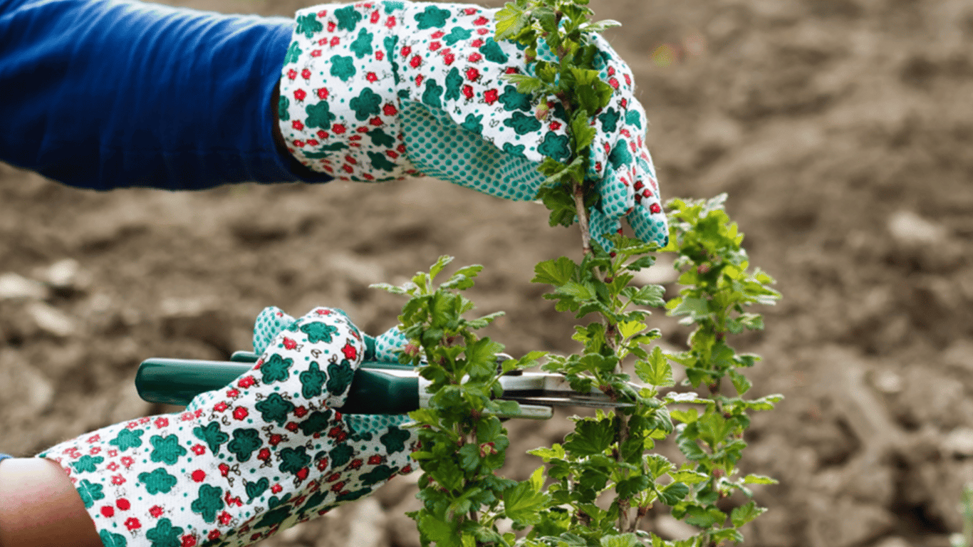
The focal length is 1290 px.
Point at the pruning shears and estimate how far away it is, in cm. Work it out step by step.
Pixel: (365, 387)
Endpoints: (135, 379), (618, 402)
Span in the image = √((618 − 135)² + (402 − 379)²) = 484 px
True span ≈ 20.5 cm
Distance = focal length × true span / span in the image = 1290 × 20.5 / 484 = 54.6 cm
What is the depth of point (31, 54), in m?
0.669
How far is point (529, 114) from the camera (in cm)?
54.1
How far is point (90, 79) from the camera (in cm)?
66.4
